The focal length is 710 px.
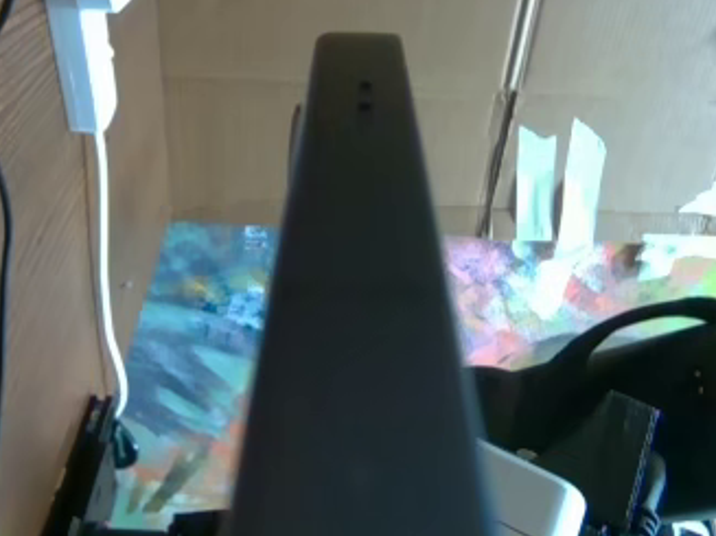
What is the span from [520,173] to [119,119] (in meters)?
0.541

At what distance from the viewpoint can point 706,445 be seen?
210 mm

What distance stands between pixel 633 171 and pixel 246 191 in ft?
1.719

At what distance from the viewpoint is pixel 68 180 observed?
0.526 metres

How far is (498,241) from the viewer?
3.410 ft

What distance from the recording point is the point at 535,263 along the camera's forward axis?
1068 millimetres

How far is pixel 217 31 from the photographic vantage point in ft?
2.760

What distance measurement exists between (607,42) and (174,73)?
0.531 meters

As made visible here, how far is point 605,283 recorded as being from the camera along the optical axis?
3.597ft

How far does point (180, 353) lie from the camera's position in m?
1.123

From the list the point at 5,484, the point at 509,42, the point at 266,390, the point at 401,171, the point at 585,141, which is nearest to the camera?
the point at 266,390

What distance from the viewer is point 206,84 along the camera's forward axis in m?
0.879

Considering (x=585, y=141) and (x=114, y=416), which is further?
(x=585, y=141)

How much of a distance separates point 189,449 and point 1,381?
2.819 ft

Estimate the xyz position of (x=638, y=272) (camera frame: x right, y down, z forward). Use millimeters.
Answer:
(412, 6, 1088)

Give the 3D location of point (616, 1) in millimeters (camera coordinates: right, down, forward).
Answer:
(299, -312, 845)

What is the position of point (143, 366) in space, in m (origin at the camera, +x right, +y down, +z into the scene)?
(-0.347, 0.159, 1.126)

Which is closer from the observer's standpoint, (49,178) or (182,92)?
(49,178)

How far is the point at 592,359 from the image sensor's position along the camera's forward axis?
0.785 ft

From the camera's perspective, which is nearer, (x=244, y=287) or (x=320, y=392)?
(x=320, y=392)

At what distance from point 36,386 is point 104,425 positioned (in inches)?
5.39

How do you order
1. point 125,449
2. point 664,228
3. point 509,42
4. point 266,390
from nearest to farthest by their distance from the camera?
point 266,390 < point 125,449 < point 509,42 < point 664,228

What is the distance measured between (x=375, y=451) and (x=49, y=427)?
514 mm
